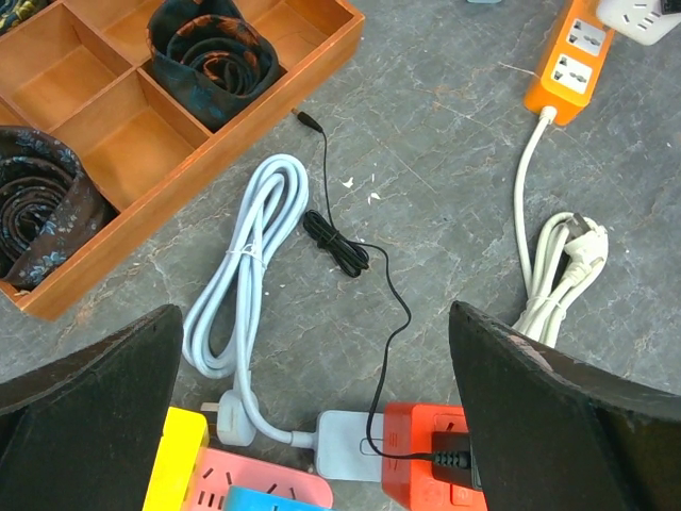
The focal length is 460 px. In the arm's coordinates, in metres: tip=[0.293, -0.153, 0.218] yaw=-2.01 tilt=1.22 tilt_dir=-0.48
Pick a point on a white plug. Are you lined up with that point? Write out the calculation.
White plug: at (643, 27)
Spot straight below the gripper: (286, 372)
Gap right in the image ~ 0.287 m
Gap up in the image ~ 0.269 m
Image right, in the arm's axes = (cos(yaw), sin(yaw)) = (cos(-2.01), sin(-2.01)) = (-0.425, -0.905)
Image up, in the arm's axes = (-sin(yaw), cos(yaw)) = (0.905, -0.425)
Move = gap right * image right + gap up * image up = 0.287 * (-0.425, -0.905) + 0.269 * (0.905, -0.425) = (0.121, -0.374) m
New position = tip + move = (0.293, -0.153) + (0.121, -0.374) = (0.414, -0.527) m
Distance to move = sqrt(0.121**2 + (-0.374)**2) = 0.393 m
Lined up (within 0.02 m)? 0.393 >= 0.02, so no
